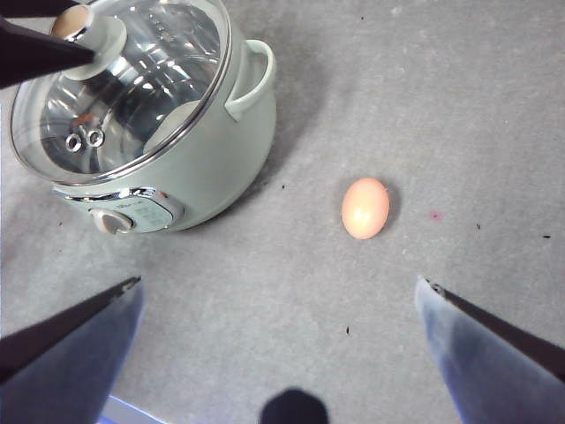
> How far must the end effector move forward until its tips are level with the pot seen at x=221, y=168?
approx. 24.6 cm
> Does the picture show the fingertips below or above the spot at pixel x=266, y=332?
above
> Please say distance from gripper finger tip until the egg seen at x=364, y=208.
approx. 23.5 cm
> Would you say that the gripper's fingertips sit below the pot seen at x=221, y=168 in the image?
yes
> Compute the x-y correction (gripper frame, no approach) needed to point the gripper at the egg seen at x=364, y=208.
right by 6.8 cm, down by 5.5 cm
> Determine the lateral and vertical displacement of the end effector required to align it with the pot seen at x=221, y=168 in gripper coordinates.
left by 6.3 cm, down by 2.5 cm
